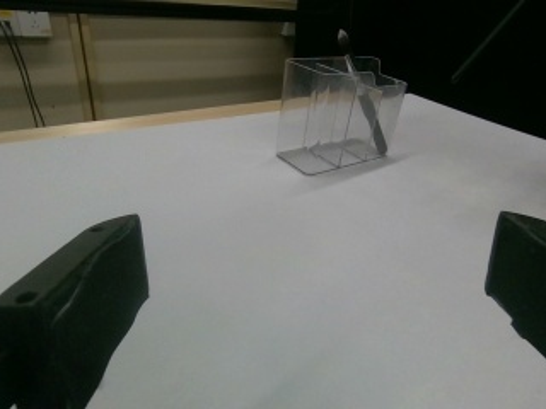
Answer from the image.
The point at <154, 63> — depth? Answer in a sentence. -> From the lens, the point at <154, 63> is about 147.3 cm away.
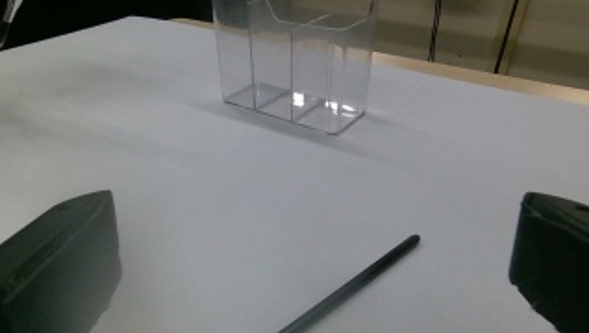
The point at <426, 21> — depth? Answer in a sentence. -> From the lens, the point at <426, 21> is about 144.9 cm away.
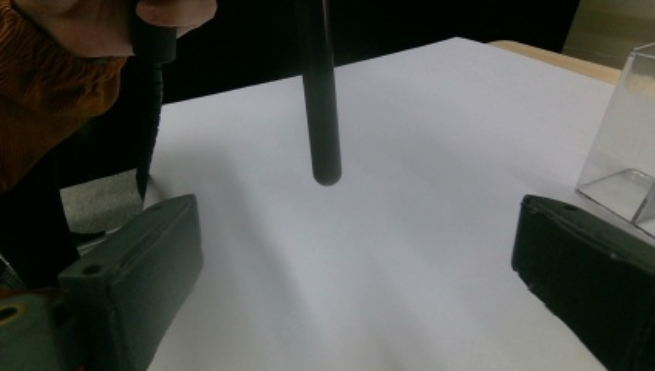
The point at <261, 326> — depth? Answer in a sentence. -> From the lens, the point at <261, 326> is about 19.2 cm away.
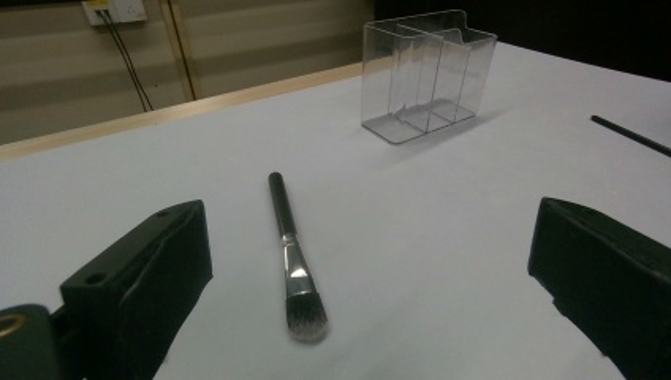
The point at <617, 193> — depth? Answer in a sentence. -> From the lens, the point at <617, 193> is about 27.3 cm away.
